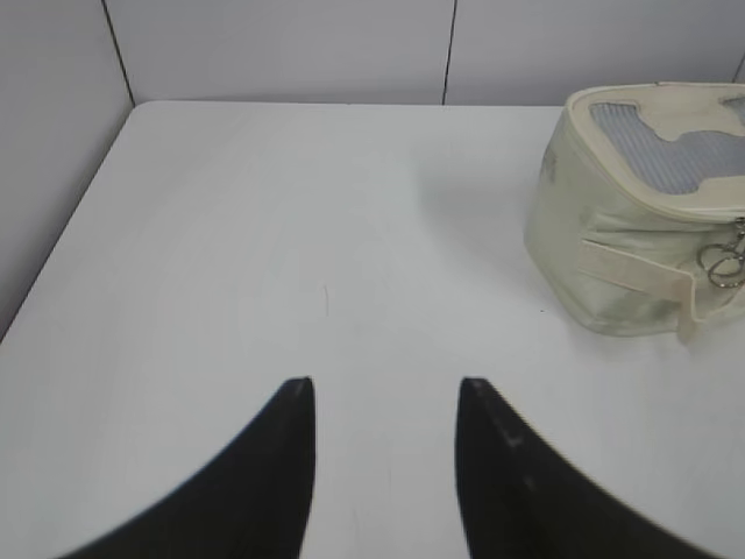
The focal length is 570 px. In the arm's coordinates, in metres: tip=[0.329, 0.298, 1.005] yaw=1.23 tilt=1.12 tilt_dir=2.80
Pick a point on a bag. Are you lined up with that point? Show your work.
Bag: at (641, 216)
Where the gripper would land if lowered vertically: below the picture
Gap right in the picture ≈ 0.177 m
Gap up in the picture ≈ 0.231 m
Picture right, in the arm's axes = (cos(yaw), sin(yaw)) = (cos(1.23), sin(1.23)) = (0.334, 0.942)
Picture up, in the arm's axes = (-sin(yaw), cos(yaw)) = (-0.942, 0.334)
Move = gap right × picture right + gap up × picture up = 0.177 × (0.334, 0.942) + 0.231 × (-0.942, 0.334) = (-0.158, 0.244) m
New position = tip + move = (0.329, 0.298) + (-0.158, 0.244) = (0.171, 0.542) m
Distance to move = √((-0.158)² + 0.244²) = 0.291 m
Lined up (within 0.02 m)? 0.291 ≥ 0.02, so no
